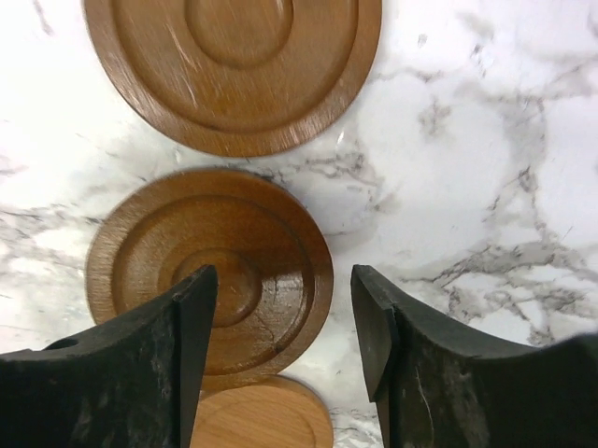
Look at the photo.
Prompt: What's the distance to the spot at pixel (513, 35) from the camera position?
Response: Approximately 162 millimetres.

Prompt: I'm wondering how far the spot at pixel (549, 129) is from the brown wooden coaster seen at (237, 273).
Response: ~166 millimetres

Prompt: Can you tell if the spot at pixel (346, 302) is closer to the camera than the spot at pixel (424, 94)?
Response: nope

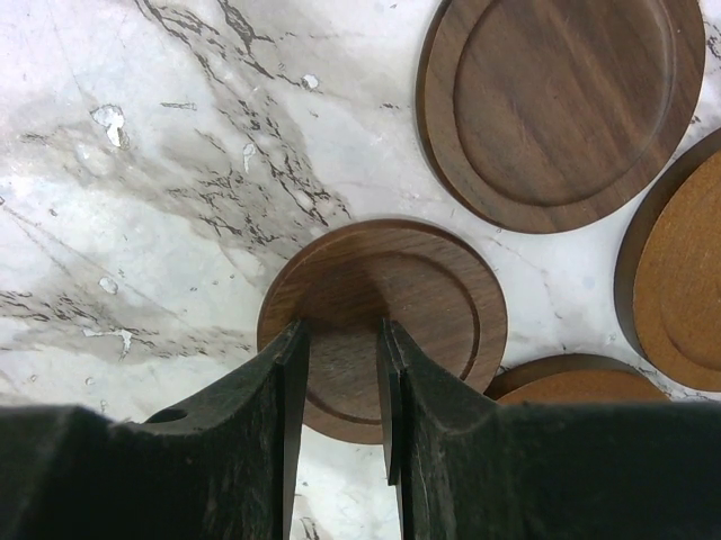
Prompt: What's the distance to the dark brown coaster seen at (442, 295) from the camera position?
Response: Approximately 153 millimetres.

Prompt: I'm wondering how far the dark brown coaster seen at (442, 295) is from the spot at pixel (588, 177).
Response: ~61 millimetres

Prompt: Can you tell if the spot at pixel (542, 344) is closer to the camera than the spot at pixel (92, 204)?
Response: nope

